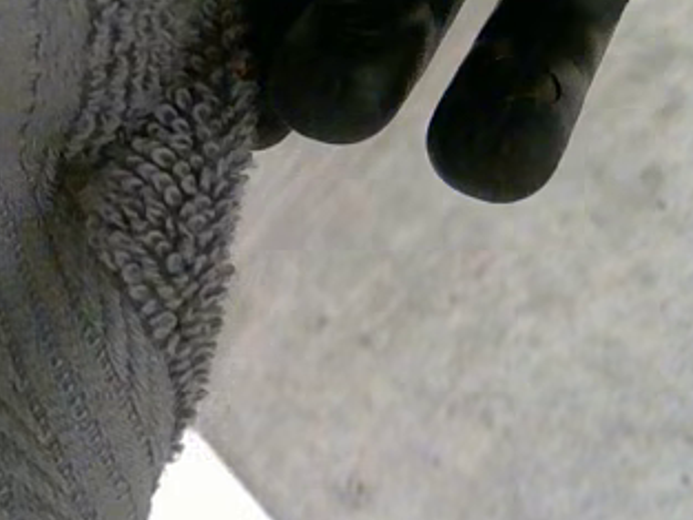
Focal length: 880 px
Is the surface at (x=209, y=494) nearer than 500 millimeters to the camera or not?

nope

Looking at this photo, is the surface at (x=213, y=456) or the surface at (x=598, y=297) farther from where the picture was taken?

surface at (x=213, y=456)

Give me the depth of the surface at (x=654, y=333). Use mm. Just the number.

633

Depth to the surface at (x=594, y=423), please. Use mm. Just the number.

649

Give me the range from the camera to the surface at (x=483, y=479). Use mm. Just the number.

678

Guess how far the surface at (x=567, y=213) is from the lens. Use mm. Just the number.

650

